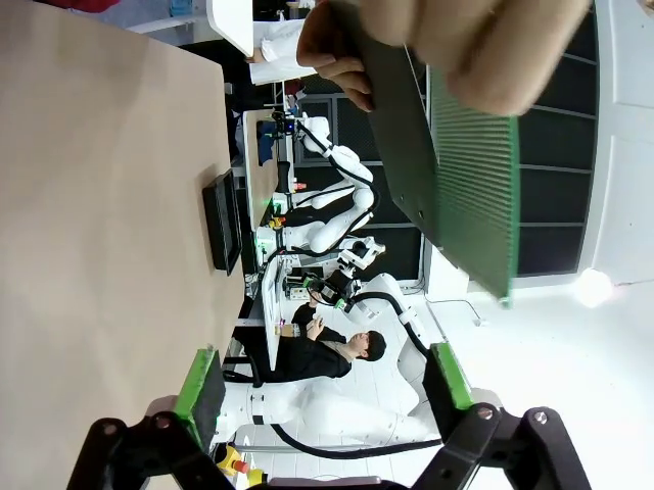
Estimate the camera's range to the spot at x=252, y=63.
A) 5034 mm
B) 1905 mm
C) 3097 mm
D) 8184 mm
B)
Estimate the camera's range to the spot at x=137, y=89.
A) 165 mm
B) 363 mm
B)
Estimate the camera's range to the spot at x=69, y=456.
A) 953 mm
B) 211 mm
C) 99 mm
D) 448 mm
B)
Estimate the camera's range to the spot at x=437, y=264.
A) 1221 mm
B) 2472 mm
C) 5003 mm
C)
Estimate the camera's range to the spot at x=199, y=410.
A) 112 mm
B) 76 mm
A)
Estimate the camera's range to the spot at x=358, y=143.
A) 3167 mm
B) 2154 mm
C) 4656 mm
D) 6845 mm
C)
